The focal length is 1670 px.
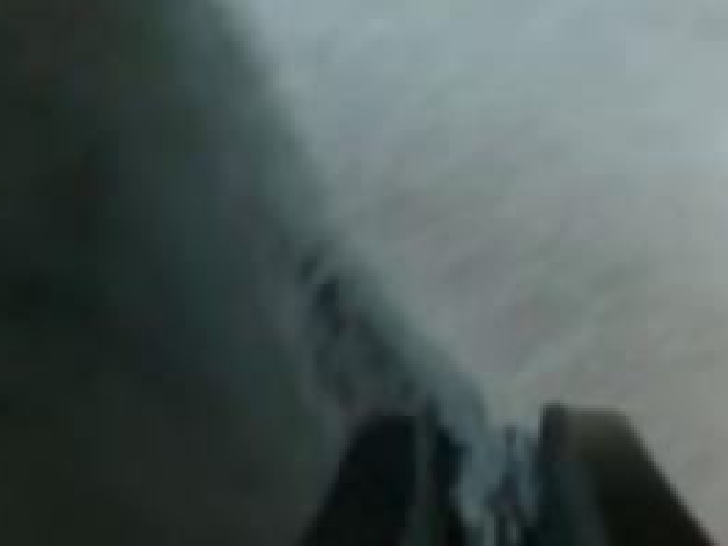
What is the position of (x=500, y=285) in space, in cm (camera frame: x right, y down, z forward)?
(3.8, 0.3, 46.1)

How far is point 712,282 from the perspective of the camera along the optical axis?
17.79 inches

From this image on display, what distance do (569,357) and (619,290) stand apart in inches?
0.92

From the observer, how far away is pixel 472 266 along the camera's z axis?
18.31 inches

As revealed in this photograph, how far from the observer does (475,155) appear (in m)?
0.479

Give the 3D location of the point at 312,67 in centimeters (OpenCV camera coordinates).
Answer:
(-1.5, -6.2, 50.0)

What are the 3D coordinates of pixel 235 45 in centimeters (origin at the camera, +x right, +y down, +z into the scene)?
(-3.9, -6.9, 50.5)

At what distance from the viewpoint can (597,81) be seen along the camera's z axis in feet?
1.584

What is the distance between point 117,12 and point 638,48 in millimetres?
152

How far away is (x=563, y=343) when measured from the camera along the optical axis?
1.480 ft

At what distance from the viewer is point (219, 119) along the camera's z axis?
482 mm

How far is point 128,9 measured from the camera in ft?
1.607

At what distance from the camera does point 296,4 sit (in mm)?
510

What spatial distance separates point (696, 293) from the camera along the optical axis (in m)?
0.451
